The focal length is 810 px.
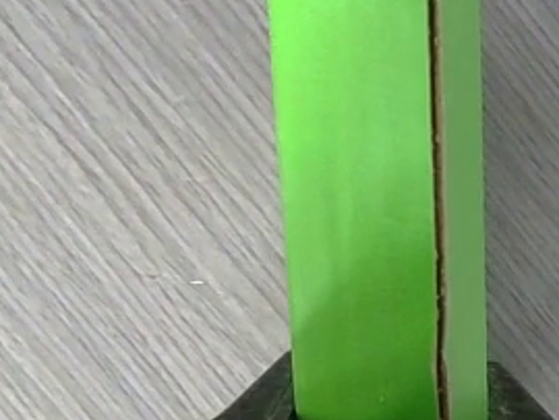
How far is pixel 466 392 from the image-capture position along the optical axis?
0.336 feet

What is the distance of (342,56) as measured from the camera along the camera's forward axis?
0.314 ft

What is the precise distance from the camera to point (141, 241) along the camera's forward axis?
0.657ft

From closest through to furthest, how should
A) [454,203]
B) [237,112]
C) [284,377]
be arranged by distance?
[454,203] < [284,377] < [237,112]

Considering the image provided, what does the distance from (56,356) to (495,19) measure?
132mm

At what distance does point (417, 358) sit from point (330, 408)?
0.046ft

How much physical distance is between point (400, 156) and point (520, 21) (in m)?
0.102

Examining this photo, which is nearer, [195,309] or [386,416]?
[386,416]

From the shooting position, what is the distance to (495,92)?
183mm

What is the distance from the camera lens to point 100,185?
0.202 meters

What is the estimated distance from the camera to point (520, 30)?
0.181m

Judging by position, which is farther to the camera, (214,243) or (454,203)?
(214,243)

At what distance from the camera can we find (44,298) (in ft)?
0.675

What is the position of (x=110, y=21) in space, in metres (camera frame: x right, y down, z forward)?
(-0.038, -0.043, 0.200)

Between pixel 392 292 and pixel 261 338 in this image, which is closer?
pixel 392 292

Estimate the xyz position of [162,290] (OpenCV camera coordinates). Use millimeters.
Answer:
(-27, 20, 200)

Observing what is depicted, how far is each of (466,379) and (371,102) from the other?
0.124 ft

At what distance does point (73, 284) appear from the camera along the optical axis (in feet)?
0.670

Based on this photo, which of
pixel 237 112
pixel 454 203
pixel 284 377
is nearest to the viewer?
pixel 454 203

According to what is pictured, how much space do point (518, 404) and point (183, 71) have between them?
0.393 ft

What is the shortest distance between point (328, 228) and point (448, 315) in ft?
0.060

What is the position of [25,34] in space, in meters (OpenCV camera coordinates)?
(-0.058, -0.041, 0.204)

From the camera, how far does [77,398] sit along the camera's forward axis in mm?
205
